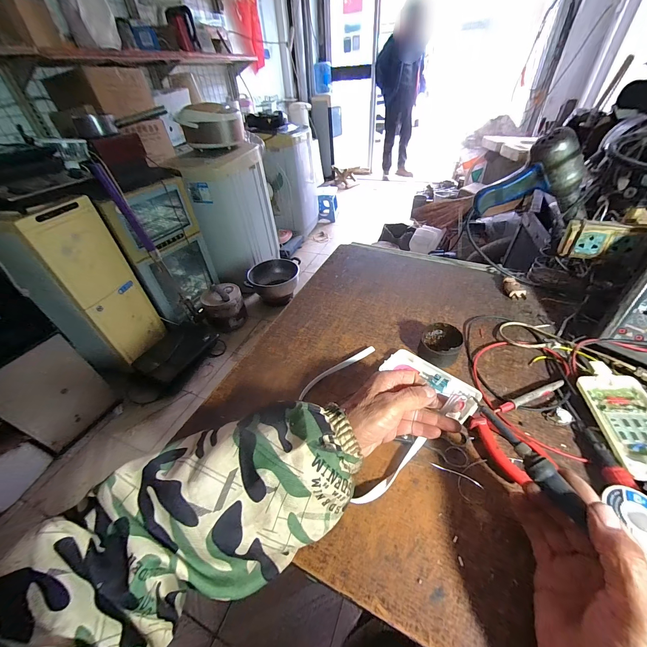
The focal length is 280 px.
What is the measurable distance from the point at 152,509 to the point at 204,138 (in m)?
1.760

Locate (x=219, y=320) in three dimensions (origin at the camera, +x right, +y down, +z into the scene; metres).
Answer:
(-0.580, -0.015, 1.570)

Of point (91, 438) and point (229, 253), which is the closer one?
point (91, 438)

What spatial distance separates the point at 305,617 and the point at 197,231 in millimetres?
1628

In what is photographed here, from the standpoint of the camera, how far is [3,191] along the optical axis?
77.5 cm

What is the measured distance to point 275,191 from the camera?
2035 millimetres

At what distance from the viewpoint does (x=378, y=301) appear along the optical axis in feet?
1.772

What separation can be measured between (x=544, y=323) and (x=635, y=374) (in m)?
0.126

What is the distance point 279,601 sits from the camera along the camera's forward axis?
868 millimetres

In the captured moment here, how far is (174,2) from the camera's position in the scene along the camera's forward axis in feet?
5.374

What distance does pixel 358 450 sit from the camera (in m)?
0.278

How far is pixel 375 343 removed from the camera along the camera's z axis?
46.0 cm

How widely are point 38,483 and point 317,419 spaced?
133.0 centimetres

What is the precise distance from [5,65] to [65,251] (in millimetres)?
855

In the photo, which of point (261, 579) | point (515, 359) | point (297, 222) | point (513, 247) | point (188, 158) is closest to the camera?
point (261, 579)

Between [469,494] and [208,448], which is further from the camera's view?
[469,494]

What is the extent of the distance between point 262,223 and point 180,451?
169.1cm

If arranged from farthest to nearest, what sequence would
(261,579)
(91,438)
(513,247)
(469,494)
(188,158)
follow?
1. (188,158)
2. (91,438)
3. (513,247)
4. (469,494)
5. (261,579)

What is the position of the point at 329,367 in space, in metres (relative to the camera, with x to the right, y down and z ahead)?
(0.009, 0.067, 0.430)

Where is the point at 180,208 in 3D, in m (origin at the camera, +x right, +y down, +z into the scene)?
(-0.702, -0.562, 1.375)

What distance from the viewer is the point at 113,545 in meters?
0.225

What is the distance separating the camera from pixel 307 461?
0.818 feet

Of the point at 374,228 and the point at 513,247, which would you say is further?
the point at 374,228
